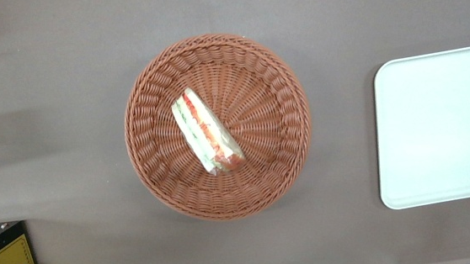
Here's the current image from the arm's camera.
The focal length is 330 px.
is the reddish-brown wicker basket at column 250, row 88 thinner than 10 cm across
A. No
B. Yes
A
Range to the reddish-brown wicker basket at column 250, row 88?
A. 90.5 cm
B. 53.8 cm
B
